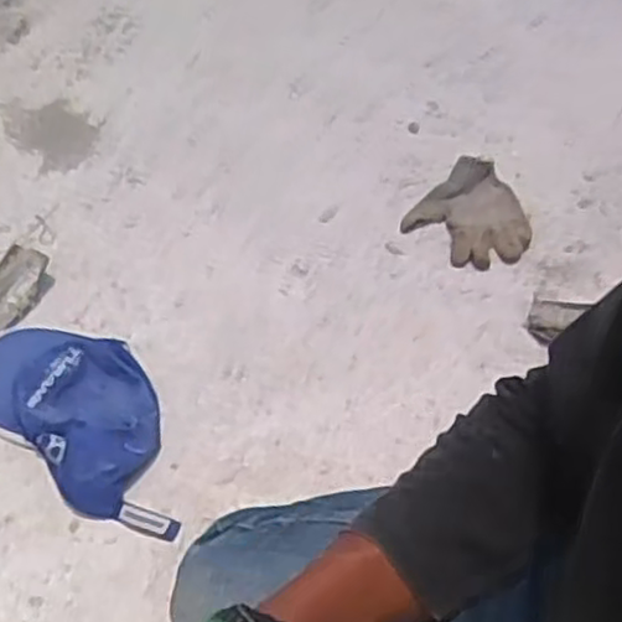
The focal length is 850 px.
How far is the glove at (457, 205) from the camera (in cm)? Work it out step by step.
Endpoints: (435, 187), (516, 263)
True size ≈ 14.2 cm
Size in the image = √((516 - 435)² + (263 - 187)²) = 111 px
Distance = focal length × true size / size in the image = 850 × 14.2 / 111 = 108.7 cm
